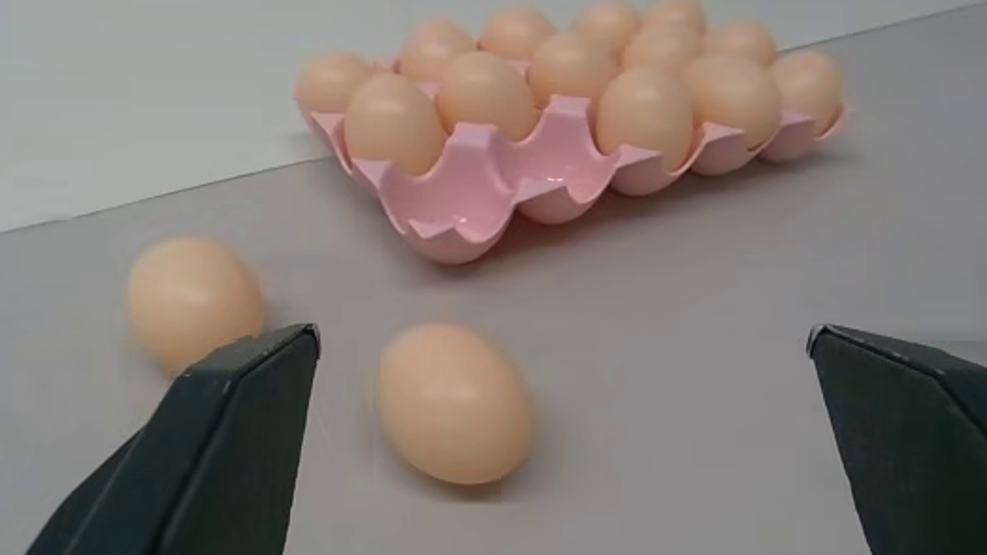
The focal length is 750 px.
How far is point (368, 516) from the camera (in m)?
0.19
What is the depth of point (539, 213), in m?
0.29
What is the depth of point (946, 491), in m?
0.07
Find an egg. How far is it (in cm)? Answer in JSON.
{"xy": [453, 399], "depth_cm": 19.1}
